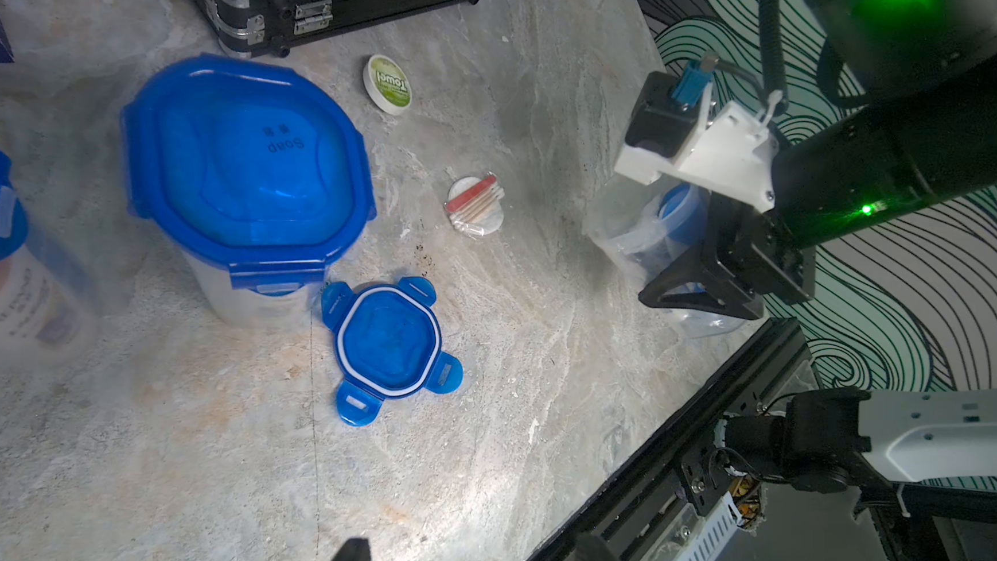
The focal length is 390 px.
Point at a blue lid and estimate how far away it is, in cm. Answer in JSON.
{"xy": [247, 159], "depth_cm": 15.0}
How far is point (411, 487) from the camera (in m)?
0.298
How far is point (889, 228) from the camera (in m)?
0.527
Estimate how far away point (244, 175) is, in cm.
14.8
